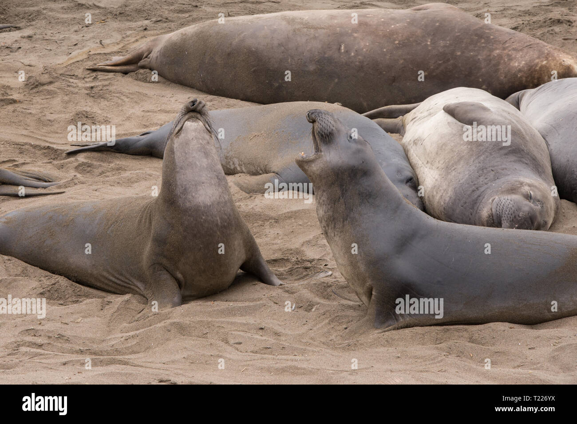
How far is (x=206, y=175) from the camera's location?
823 centimetres

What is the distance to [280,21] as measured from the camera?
15.9 metres

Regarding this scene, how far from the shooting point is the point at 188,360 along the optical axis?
621cm

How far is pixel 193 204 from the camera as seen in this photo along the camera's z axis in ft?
26.5

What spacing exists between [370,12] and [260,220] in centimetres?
612

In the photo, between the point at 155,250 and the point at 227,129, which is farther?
the point at 227,129

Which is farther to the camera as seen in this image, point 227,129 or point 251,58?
point 251,58

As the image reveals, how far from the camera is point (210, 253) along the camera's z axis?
8047 mm

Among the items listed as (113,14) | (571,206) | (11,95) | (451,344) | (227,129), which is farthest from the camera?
(113,14)

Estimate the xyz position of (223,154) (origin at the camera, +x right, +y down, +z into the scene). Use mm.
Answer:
(-573, -512, 12547)

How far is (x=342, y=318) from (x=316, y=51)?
8241mm

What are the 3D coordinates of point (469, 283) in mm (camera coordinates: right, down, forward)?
(888, 352, 6918)

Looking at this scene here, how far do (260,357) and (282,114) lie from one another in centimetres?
633

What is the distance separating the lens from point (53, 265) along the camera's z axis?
9266mm

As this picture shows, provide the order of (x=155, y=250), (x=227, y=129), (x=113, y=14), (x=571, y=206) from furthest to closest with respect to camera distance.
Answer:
(x=113, y=14)
(x=227, y=129)
(x=571, y=206)
(x=155, y=250)

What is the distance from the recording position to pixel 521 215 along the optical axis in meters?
8.52

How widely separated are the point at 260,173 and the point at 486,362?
6.23 meters

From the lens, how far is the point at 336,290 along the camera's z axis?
807cm

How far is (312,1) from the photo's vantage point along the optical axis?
21.6 meters

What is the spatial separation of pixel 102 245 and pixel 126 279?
47cm

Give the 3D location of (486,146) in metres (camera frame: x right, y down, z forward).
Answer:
(1.44, -0.47, 10.27)

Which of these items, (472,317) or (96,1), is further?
(96,1)

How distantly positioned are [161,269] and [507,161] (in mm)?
2940
